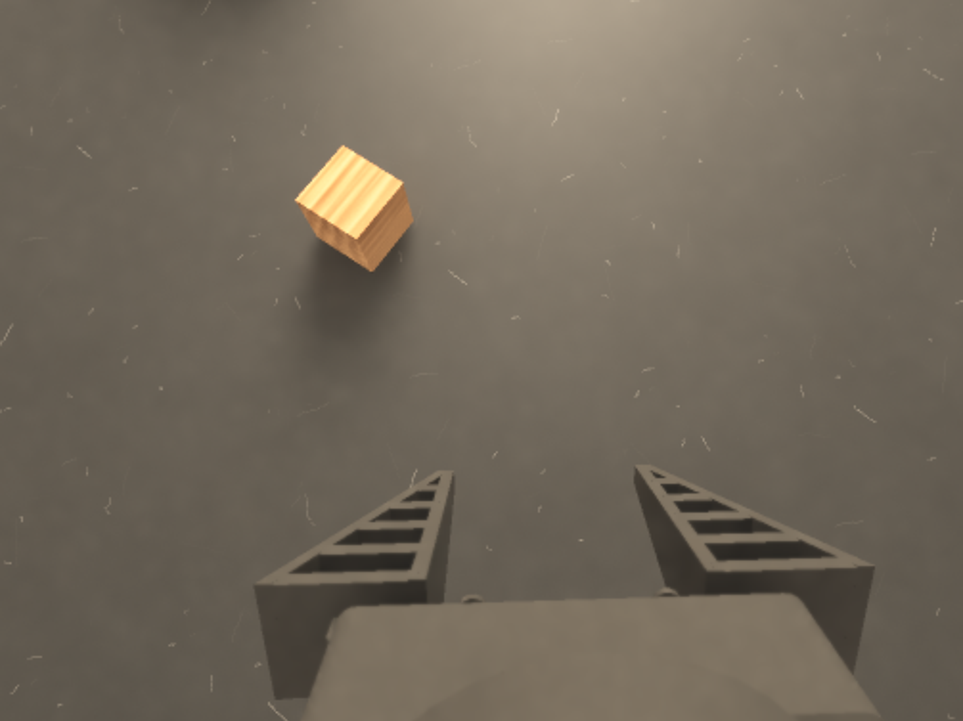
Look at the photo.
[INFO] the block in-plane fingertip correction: Left 75 mm; up 67 mm
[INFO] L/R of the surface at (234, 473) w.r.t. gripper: Left
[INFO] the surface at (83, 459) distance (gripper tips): 218 mm
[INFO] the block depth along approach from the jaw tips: 121 mm
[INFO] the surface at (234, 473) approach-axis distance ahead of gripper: 86 mm
